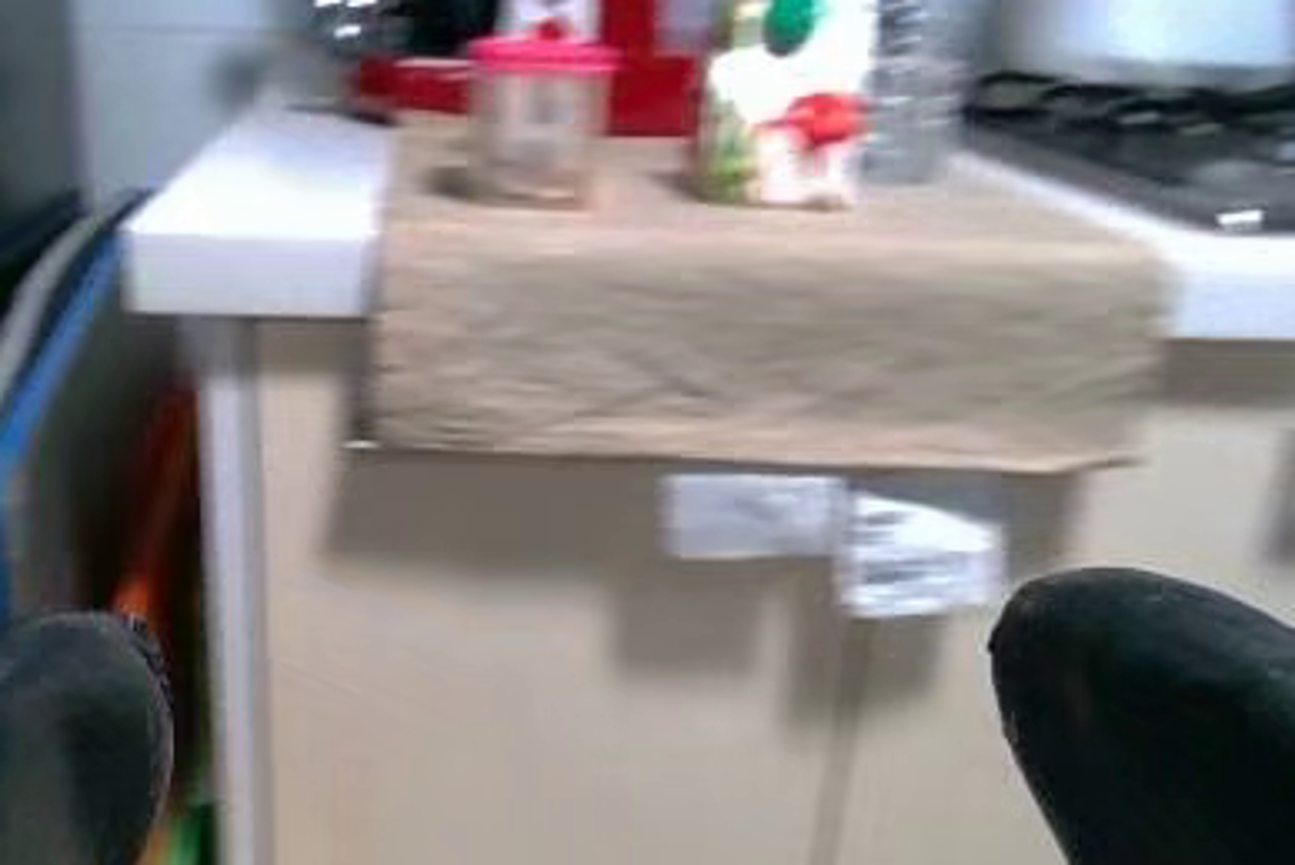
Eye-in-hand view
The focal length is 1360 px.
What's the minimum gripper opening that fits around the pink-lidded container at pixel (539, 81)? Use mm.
55
